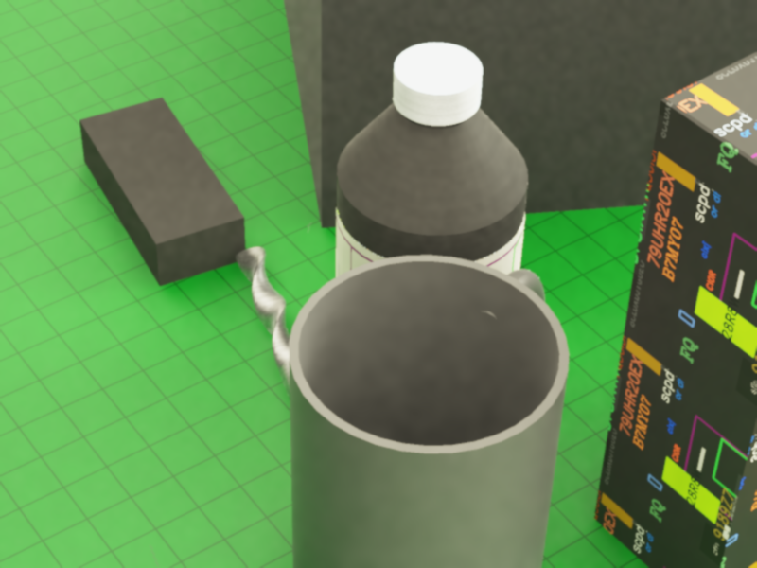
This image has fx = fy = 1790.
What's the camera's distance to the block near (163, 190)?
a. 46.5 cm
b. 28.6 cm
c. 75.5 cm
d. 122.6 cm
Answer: c.
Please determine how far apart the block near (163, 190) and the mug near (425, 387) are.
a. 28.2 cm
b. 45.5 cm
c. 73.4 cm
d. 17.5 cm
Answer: d.
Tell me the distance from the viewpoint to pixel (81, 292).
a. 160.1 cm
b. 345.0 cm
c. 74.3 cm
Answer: c.
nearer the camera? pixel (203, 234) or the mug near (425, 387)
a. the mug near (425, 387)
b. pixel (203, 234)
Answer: a.
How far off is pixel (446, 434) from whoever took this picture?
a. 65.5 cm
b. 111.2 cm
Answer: a.
